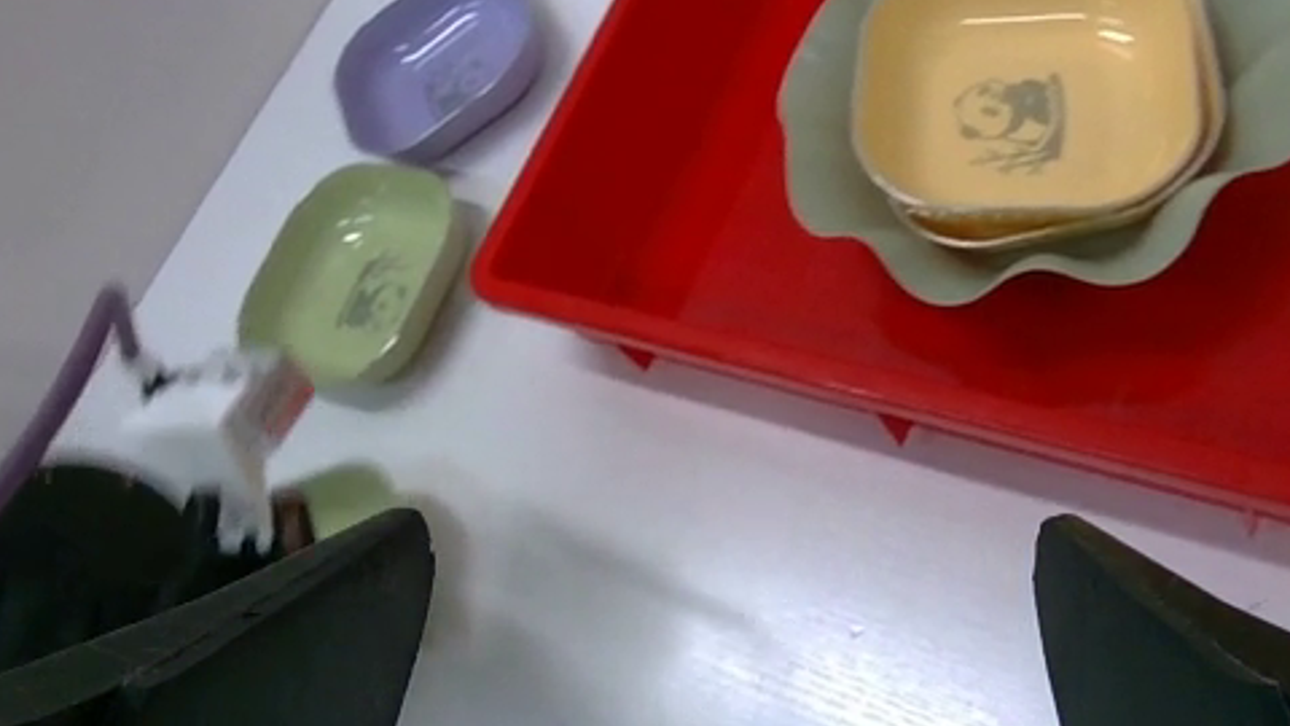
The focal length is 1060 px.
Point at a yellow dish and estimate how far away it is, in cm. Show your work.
Position in the image: (1027, 87)
Edges: (853, 101), (1202, 79)
Size in pixels = sqrt((1202 - 853)^2 + (101 - 79)^2) = 350 px
Physical size: about 14.6 cm
Depth = focal length * physical size / size in pixels = 1060 * 14.6 / 350 = 44.2 cm
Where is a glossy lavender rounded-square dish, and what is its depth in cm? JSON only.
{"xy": [450, 57], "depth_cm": 71.4}
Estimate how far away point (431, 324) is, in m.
0.619
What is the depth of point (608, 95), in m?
0.545
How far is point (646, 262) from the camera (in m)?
0.569
